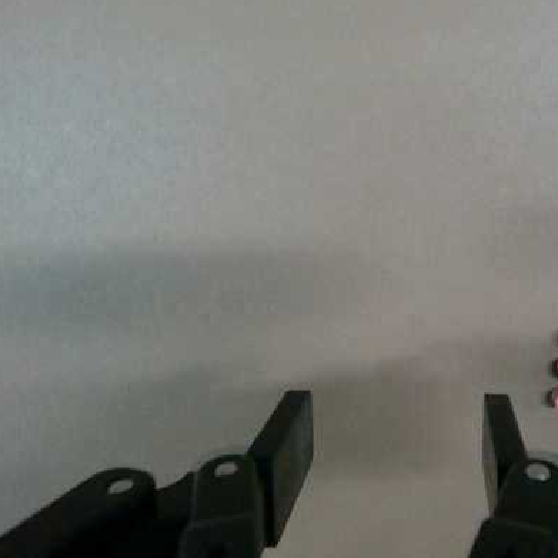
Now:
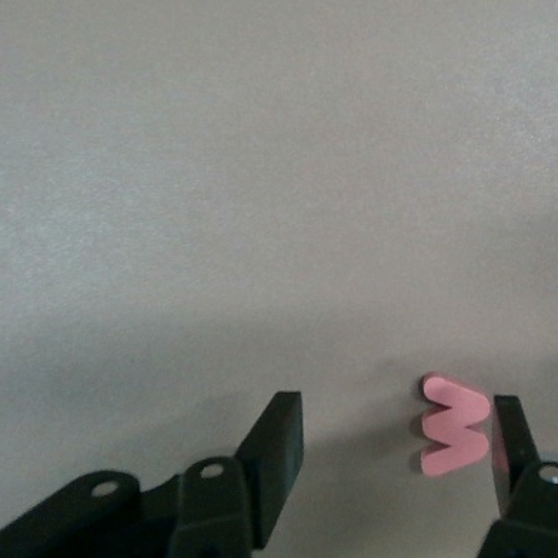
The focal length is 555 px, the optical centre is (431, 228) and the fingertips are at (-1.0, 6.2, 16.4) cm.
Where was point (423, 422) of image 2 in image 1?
out of view
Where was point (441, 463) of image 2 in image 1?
out of view
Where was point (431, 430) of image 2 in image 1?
out of view
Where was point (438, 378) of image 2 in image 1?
out of view
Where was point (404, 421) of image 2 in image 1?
[540, 363]
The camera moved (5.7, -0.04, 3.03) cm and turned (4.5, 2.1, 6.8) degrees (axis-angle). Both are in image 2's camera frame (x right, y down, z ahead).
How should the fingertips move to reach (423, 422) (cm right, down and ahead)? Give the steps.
Match in image 1: out of view, so can't triangulate
Depth ≈ 19.8 cm
Right of the camera = (x - centre x) * depth / focal length = (423 - 431) * 19.8 / 555 = -0.3 cm
Down from the camera = (y - centre y) * depth / focal length = (422 - 228) * 19.8 / 555 = 6.9 cm
From the fingertips = (right, down, depth) - fingertips = (-0.3, 6.9, 19.8) - (-1.0, 6.2, 16.4) = (0.7, 0.7, 3.4) cm
If I closed now, would that point be between the fingertips? no
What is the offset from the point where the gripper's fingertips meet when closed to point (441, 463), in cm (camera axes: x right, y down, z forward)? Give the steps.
Match in image 1: out of view, so can't triangulate
Depth ≈ 19.8 cm
Right of the camera = (x - centre x) * depth / focal length = (441 - 431) * 19.8 / 555 = 0.4 cm
Down from the camera = (y - centre y) * depth / focal length = (463 - 228) * 19.8 / 555 = 8.4 cm
From the fingertips = (right, down, depth) - fingertips = (0.4, 8.4, 19.8) - (-1.0, 6.2, 16.4) = (1.4, 2.2, 3.4) cm
If I closed now, would that point be between the fingertips? no
